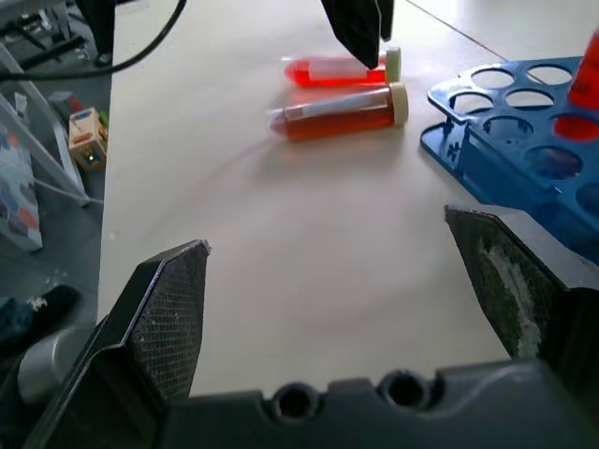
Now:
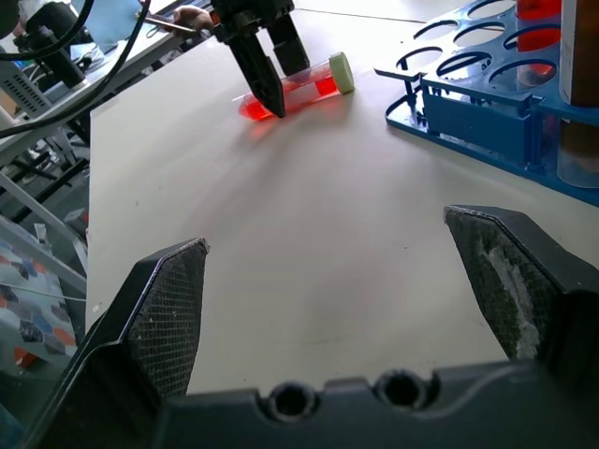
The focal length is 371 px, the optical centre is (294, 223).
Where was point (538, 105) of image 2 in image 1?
[556, 196]
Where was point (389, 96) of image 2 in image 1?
[427, 114]
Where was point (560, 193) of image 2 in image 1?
hidden
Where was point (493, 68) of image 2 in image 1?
[532, 144]
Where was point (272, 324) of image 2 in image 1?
[281, 306]
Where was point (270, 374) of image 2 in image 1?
[272, 349]
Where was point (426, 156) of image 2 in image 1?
[445, 190]
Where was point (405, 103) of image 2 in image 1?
[441, 129]
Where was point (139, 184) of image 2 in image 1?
[165, 119]
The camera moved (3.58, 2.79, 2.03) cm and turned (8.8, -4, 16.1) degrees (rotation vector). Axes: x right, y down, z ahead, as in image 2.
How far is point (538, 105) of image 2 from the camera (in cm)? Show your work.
In image 1: (556, 196)
Lens distortion: small
Corrected for the turn = (556, 196) rotated by (-8.8, 4, -16.1) degrees = (581, 174)
Parallax in y = 174 - 105 = 69 px
Pixels from centre = 174 - 223 = -49 px
Depth = (focal length * move down - pixels from centre * move ahead) / parallax = (371 * 2.79 - (-49) * 2.03) / 69 = (1035.09 - (-99.47)) / 69 = 1134.56 / 69 = 16.4 cm
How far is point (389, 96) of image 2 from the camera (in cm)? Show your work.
In image 1: (427, 114)
Lens distortion: small
Corrected for the turn = (427, 114) rotated by (-8.8, 4, -16.1) degrees = (423, 136)
Parallax in y = 136 - 96 = 40 px
Pixels from centre = 136 - 223 = -87 px
Depth = (focal length * move down - pixels from centre * move ahead) / parallax = (371 * 2.79 - (-87) * 2.03) / 40 = (1035.09 - (-176.61)) / 40 = 1211.7 / 40 = 30.3 cm
